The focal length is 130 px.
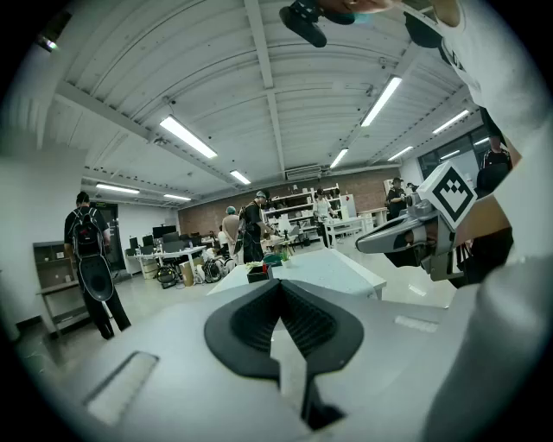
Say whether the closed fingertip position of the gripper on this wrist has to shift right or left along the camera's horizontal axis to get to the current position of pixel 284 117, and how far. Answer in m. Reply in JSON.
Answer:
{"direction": "right", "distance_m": 0.102}

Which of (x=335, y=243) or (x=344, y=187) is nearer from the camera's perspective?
(x=335, y=243)

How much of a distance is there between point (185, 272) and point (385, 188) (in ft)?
22.167

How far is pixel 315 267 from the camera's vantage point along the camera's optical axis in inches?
28.12

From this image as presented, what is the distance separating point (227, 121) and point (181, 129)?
0.835m

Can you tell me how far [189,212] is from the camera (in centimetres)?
458.2

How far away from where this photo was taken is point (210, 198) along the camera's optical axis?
448.6cm

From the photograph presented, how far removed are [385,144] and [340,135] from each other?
6.587ft

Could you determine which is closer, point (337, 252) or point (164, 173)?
point (337, 252)

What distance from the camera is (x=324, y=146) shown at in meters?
3.204

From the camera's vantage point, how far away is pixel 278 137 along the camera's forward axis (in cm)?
235.7

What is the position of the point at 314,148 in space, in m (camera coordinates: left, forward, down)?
(-0.996, 3.252, -1.916)

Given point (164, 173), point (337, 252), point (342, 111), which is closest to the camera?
point (337, 252)

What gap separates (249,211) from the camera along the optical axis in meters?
2.073

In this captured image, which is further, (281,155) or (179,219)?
(179,219)

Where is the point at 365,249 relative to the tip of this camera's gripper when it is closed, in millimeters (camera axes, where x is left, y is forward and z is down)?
(-125, 64, -6)

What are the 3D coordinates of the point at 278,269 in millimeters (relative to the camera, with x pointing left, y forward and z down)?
(-1, 778, 325)

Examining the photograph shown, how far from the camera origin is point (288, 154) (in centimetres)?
344.9

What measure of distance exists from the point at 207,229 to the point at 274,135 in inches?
155.35

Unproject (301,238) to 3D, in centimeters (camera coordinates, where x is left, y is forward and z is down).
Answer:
(-77.5, 439.1, 72.1)

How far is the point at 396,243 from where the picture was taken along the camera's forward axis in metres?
0.141

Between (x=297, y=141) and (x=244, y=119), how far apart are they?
1.422 metres

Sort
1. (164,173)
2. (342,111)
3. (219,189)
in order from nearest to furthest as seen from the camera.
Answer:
(342,111), (164,173), (219,189)

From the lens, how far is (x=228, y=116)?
1.711m

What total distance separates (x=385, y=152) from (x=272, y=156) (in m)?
3.968

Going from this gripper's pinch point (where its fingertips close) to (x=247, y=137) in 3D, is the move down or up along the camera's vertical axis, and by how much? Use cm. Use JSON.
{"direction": "up", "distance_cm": 168.3}

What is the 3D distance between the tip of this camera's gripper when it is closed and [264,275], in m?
0.404
